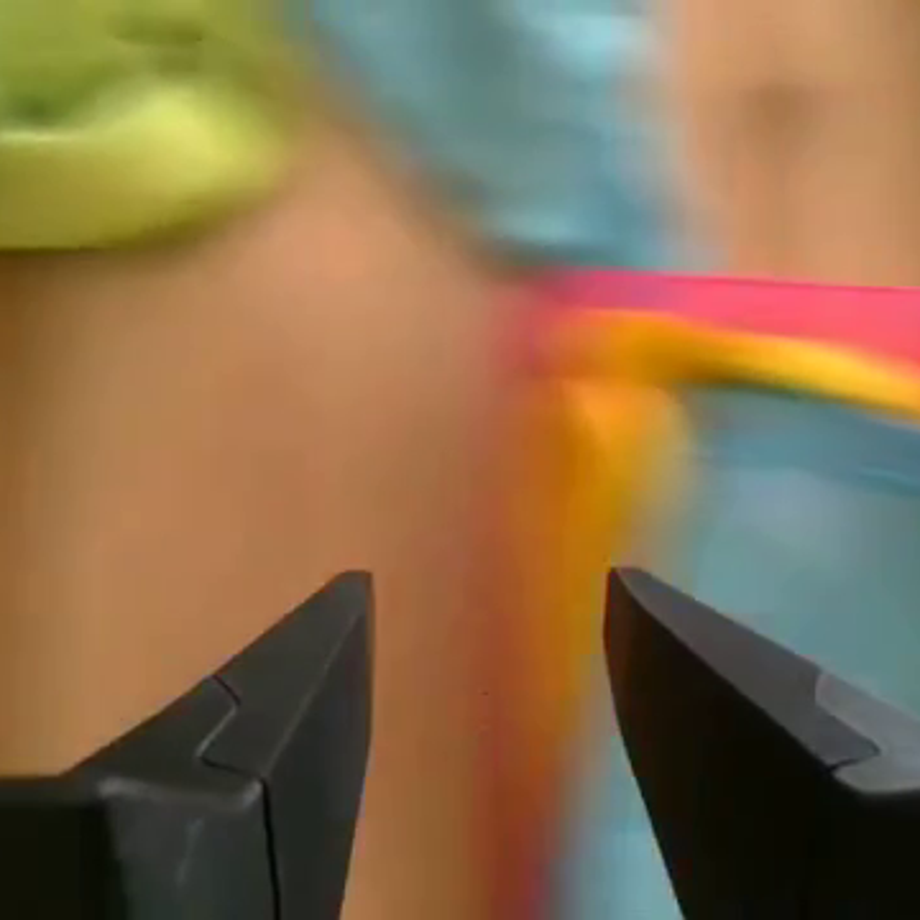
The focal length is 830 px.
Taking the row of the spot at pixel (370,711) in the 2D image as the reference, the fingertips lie above it.
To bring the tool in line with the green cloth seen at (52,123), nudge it left.
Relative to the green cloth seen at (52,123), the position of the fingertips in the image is lower.
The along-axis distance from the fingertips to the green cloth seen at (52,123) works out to 182 millimeters.
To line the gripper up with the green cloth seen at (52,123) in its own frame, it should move 124 millimeters to the left and 65 millimeters up.
